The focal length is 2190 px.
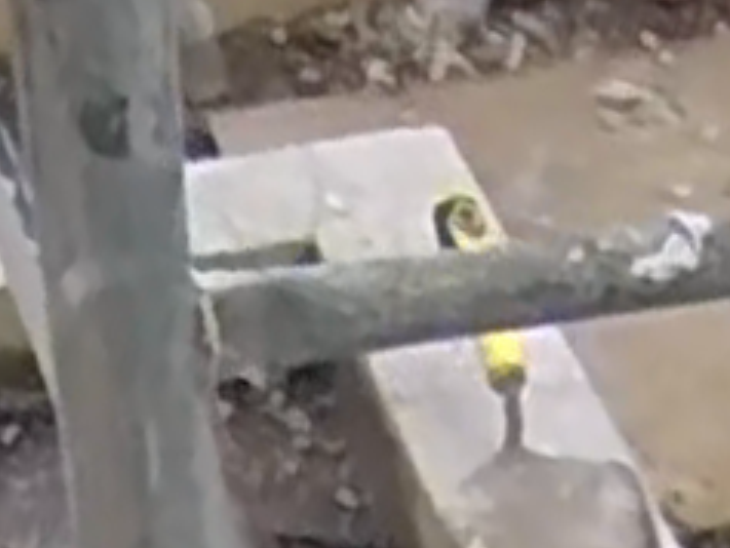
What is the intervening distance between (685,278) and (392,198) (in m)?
0.773

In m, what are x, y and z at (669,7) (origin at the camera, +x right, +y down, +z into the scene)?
(0.396, -0.347, 2.894)

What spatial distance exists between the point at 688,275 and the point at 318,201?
788 mm

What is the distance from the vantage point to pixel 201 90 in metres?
2.748

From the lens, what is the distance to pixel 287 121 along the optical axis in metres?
2.681

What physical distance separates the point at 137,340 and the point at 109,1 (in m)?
0.102

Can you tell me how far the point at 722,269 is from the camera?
63.0cm

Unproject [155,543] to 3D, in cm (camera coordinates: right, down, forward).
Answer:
(-6.0, 7.7, 62.4)

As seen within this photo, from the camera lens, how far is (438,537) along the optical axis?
1.157m

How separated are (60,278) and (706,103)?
2.170m

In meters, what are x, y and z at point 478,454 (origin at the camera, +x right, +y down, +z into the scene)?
(0.061, 0.097, 1.181)

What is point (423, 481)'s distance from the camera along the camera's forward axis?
3.865 feet

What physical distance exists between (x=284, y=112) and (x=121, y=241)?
213.8 cm

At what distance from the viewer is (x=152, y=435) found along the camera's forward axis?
0.608m

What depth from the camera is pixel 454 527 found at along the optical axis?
3.780 feet

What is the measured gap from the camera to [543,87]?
267.1 cm

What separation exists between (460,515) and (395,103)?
1.616m

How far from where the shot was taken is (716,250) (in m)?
0.625
